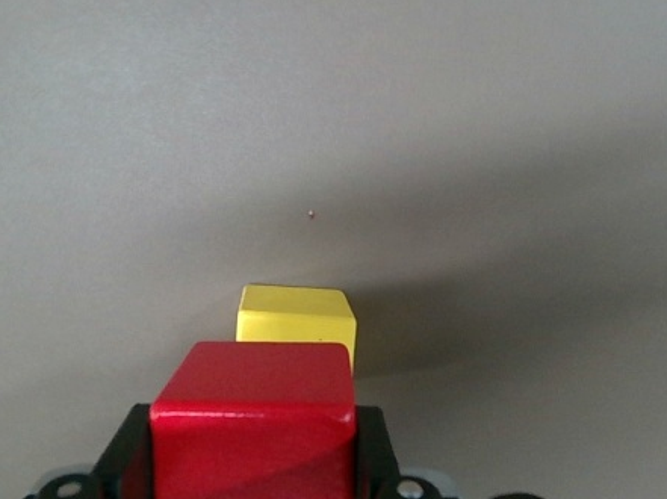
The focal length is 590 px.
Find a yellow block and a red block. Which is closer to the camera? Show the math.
Yellow block: at (276, 313), depth: about 24.9 cm
Red block: at (251, 419), depth: about 14.0 cm
Comparison: 14.0 < 24.9
Closer to the camera: red block
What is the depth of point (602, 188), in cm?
28.9
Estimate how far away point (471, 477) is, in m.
0.31
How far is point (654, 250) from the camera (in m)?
0.29
